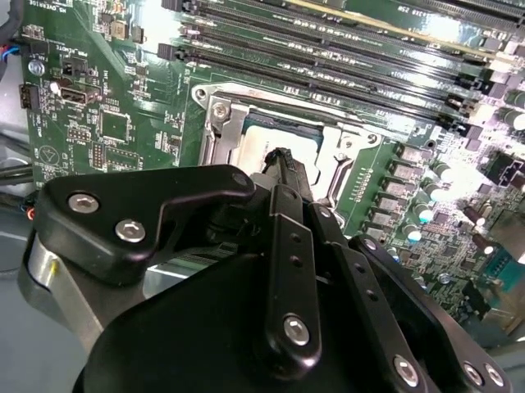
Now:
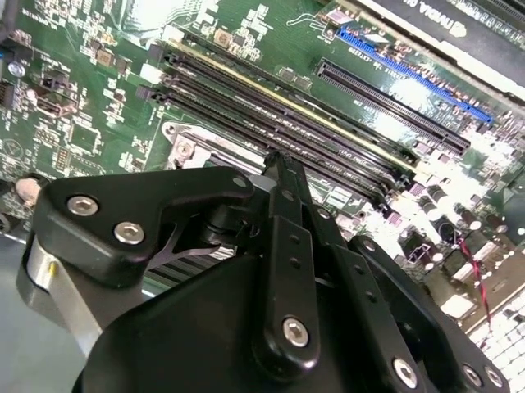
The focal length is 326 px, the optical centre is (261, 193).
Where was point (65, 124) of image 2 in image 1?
[93, 115]
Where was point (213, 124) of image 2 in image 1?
[246, 75]
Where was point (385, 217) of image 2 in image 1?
[464, 135]
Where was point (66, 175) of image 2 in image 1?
[105, 171]
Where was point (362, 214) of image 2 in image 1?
[432, 144]
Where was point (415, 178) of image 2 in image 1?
[493, 78]
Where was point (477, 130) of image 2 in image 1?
out of view
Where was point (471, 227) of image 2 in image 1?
out of view
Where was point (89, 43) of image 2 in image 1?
[101, 19]
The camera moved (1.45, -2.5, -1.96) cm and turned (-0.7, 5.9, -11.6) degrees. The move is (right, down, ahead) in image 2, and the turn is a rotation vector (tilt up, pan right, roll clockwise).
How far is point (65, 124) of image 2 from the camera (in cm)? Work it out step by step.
Same point in image 1: (93, 115)
Lens distortion: small
With the camera's turn undone = (93, 115) rotated by (0.7, -5.9, 11.6) degrees = (69, 68)
Parallax in y = 68 - 124 = -56 px
Pixels from centre = 68 - 193 = -125 px
Depth = (focal length * move down - pixels from centre * move ahead) / parallax = (326 * (-2.5) - (-125) * (-1.96)) / (-56) = (-815 - 245) / (-56) = -1060 / (-56) = 18.9 cm
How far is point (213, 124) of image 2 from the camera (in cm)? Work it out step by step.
Same point in image 1: (246, 75)
Lens distortion: small
With the camera's turn undone = (246, 75) rotated by (0.7, -5.9, 11.6) degrees = (237, 66)
Parallax in y = 66 - 124 = -58 px
Pixels from centre = 66 - 193 = -127 px
Depth = (focal length * move down - pixels from centre * move ahead) / parallax = (326 * (-2.5) - (-127) * (-1.96)) / (-58) = (-815 - 248.92) / (-58) = -1063.92 / (-58) = 18.3 cm
